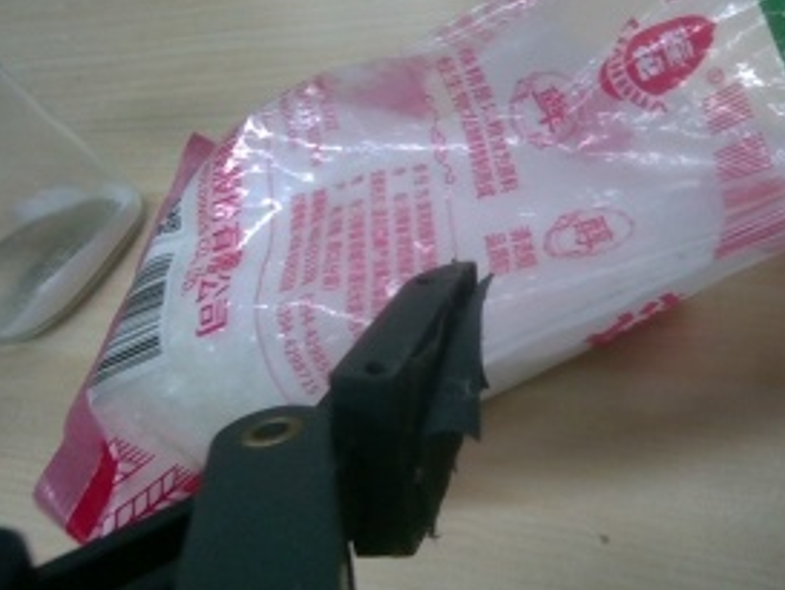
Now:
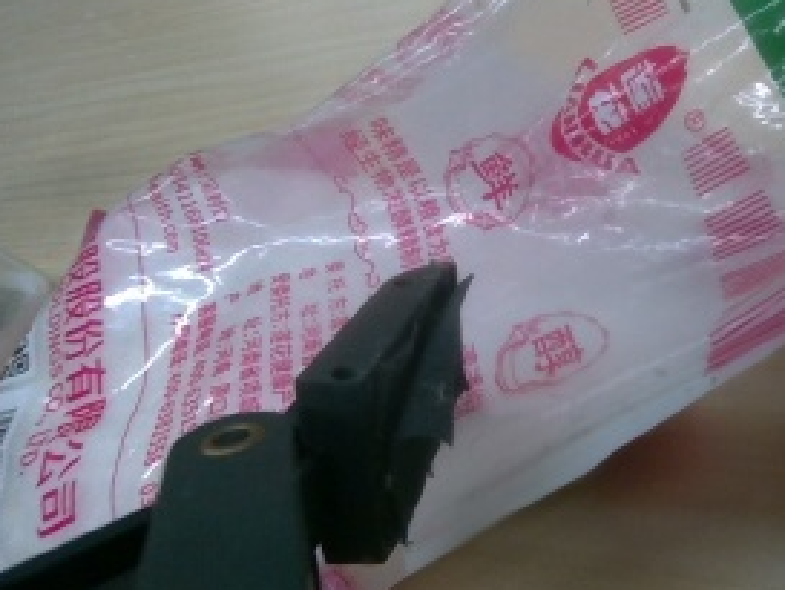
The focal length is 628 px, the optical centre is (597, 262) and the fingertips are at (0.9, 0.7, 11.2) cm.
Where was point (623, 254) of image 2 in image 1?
[648, 171]
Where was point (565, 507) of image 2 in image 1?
[590, 366]
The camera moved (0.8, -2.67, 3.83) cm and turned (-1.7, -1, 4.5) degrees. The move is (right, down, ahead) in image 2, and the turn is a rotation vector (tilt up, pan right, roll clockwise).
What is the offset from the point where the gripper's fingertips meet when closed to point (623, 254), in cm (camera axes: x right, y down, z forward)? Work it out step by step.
In image 1: (648, 171)
Lens distortion: small
Without the rotation = (648, 171) rotated by (1.7, 1, -4.5) degrees = (651, 148)
Shift in y = 148 − 254 = -106 px
Pixels from centre = 148 − 262 = -114 px
Depth = (focal length × move down − pixels from centre × move ahead) ÷ shift = (628 × (-2.67) − (-114) × 3.83) ÷ (-106) = (-1676.76 − (-436.62)) ÷ (-106) = -1240.14 ÷ (-106) = 11.7 cm
Right of the camera = (x − centre x) × depth ÷ focal length = (623 − 597) × 11.7 ÷ 628 = 0.5 cm
Down from the camera = (y − centre y) × depth ÷ focal length = (254 − 262) × 11.7 ÷ 628 = -0.1 cm
Offset = (right, down, depth) − fingertips = (0.5, -0.1, 11.7) − (0.9, 0.7, 11.2) = (-0.4, -0.8, 0.5) cm
Between the fingers? maybe
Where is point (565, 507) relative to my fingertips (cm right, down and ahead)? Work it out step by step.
In image 1: (590, 366)
Lens distortion: small
Without the rotation = (590, 366) rotated by (1.7, 1, -4.5) degrees = (608, 347)
Shift in y = 347 − 507 = -160 px
Pixels from centre = 347 − 262 = 85 px
Depth = (focal length × move down − pixels from centre × move ahead) ÷ shift = (628 × (-2.67) − 85 × 3.83) ÷ (-160) = (-1676.76 − 325.55) ÷ (-160) = -2002.31 ÷ (-160) = 12.5 cm
Right of the camera = (x − centre x) × depth ÷ focal length = (565 − 597) × 12.5 ÷ 628 = -0.6 cm
Down from the camera = (y − centre y) × depth ÷ focal length = (507 − 262) × 12.5 ÷ 628 = 4.9 cm
Offset = (right, down, depth) − fingertips = (-0.6, 4.9, 12.5) − (0.9, 0.7, 11.2) = (-1.5, 4.2, 1.3) cm
Between the fingers? no
